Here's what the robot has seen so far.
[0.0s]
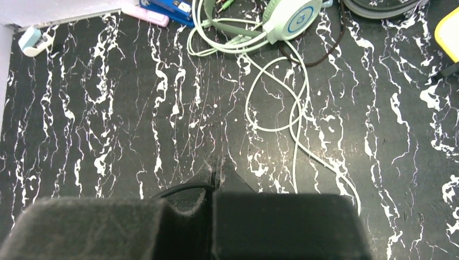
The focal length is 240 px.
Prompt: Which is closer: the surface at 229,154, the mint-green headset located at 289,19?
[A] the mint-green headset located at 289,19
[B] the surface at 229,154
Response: [A] the mint-green headset located at 289,19

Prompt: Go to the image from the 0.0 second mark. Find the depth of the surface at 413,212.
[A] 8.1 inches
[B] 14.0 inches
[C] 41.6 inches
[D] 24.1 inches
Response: [B] 14.0 inches

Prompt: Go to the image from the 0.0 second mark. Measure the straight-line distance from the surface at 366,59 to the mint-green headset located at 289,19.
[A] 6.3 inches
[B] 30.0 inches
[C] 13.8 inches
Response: [A] 6.3 inches

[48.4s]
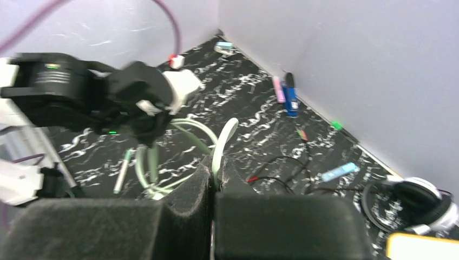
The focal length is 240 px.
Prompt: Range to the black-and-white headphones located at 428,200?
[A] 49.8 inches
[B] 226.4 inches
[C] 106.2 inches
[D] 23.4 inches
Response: [D] 23.4 inches

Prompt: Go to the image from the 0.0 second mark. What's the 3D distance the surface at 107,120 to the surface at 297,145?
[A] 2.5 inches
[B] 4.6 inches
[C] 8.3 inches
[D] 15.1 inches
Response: [D] 15.1 inches

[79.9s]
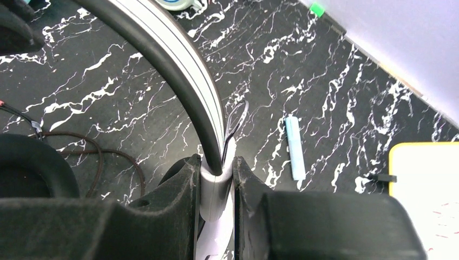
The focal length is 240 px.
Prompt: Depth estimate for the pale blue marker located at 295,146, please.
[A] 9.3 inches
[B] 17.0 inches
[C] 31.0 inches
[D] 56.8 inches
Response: [B] 17.0 inches

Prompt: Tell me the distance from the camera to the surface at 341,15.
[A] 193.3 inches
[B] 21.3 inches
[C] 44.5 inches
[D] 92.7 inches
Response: [B] 21.3 inches

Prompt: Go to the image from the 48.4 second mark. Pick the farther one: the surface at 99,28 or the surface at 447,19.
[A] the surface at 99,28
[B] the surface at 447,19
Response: [A] the surface at 99,28

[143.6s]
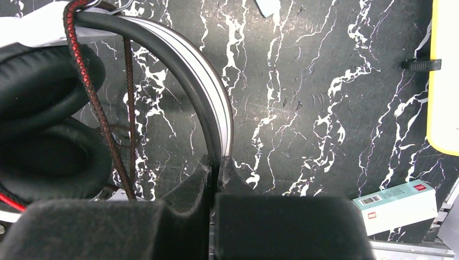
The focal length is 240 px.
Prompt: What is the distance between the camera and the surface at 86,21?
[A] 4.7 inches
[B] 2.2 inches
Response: [A] 4.7 inches

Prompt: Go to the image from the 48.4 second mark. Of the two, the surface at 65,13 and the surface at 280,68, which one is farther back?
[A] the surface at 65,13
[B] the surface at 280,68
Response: [B] the surface at 280,68

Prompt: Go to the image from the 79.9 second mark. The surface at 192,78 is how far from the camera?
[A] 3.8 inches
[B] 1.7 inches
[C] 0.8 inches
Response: [A] 3.8 inches

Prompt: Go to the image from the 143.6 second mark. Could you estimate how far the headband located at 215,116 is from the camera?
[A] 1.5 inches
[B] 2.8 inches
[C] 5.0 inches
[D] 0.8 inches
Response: [C] 5.0 inches

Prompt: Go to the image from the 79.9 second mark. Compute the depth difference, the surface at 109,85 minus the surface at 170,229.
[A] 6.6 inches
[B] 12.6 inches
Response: [B] 12.6 inches

